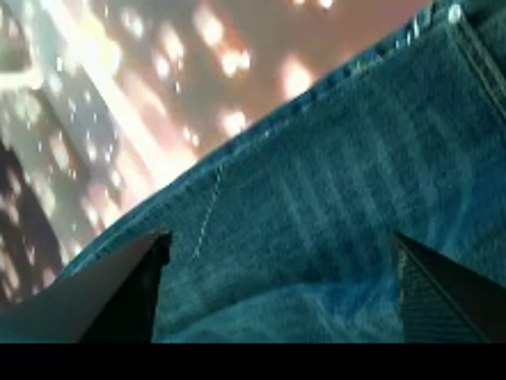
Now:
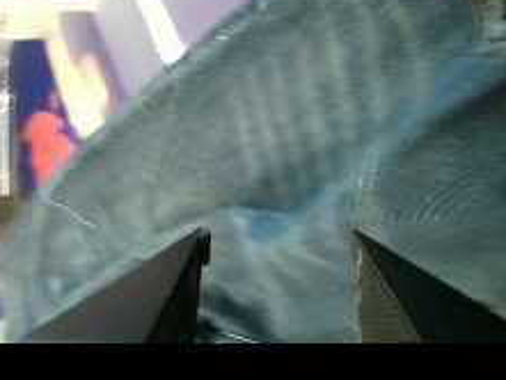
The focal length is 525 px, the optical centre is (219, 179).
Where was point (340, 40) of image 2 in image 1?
[381, 138]
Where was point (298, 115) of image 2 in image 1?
[348, 199]
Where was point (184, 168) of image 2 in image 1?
[232, 244]
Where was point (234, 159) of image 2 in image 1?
[285, 235]
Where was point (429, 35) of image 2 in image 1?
[465, 138]
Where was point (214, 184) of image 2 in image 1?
[265, 257]
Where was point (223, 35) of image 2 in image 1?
[267, 131]
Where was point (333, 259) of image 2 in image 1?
hidden
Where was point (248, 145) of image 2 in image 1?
[299, 223]
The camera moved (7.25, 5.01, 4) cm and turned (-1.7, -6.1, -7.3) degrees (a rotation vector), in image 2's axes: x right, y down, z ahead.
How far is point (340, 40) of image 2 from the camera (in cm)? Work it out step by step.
In image 1: (381, 138)
Lens distortion: small
Without the rotation = (381, 138) rotated by (1.7, 6.1, 7.3) degrees = (450, 146)
Shift in x = 450 - 340 = 110 px
Pixels from centre = 450 - 219 = 231 px
Depth = (focal length × move right - pixels from centre × move ahead) / shift = (525 × 7.25 - 231 × 4) / 110 = (3806.25 - 924) / 110 = 2882.25 / 110 = 26.2 cm
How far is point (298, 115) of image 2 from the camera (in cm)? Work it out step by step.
In image 1: (348, 199)
Lens distortion: small
Without the rotation = (348, 199) rotated by (1.7, 6.1, 7.3) degrees = (406, 204)
Shift in x = 406 - 298 = 108 px
Pixels from centre = 406 - 219 = 187 px
Depth = (focal length × move right - pixels from centre × move ahead) / shift = (525 × 7.25 - 187 × 4) / 108 = (3806.25 - 748) / 108 = 3058.25 / 108 = 28.3 cm
